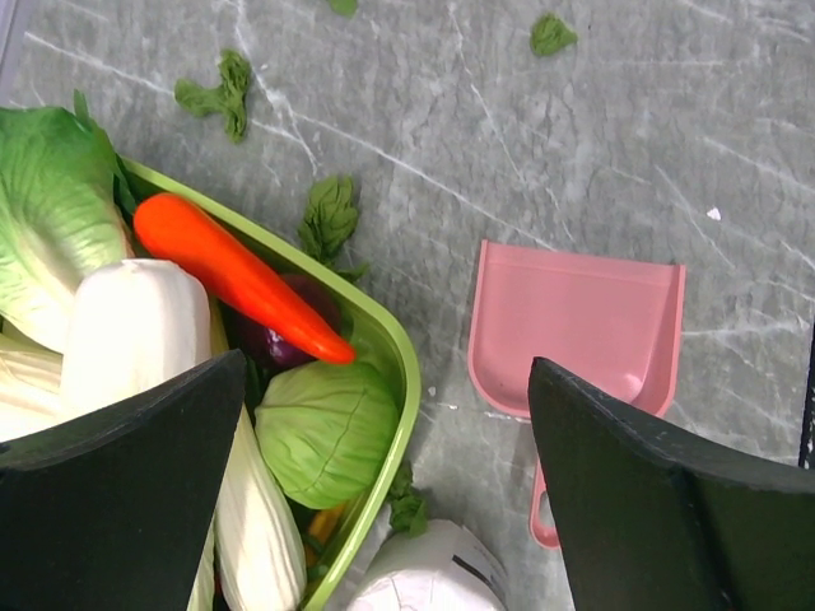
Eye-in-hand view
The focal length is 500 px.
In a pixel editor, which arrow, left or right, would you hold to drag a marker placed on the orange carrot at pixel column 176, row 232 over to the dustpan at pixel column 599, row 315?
right
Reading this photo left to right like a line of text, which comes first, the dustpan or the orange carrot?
the orange carrot
